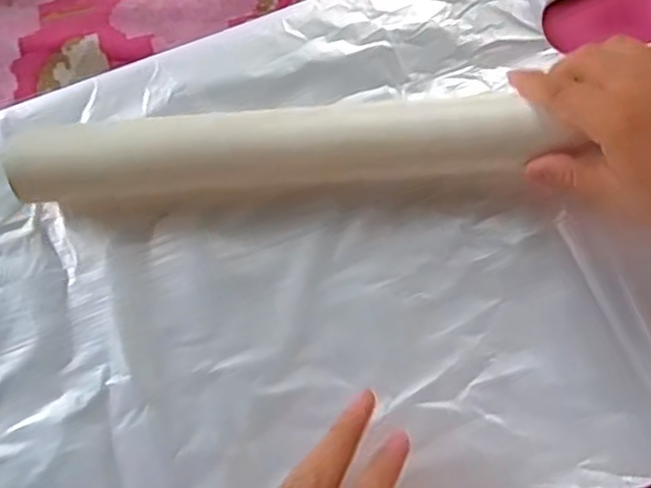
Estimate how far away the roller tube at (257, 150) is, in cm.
35.6
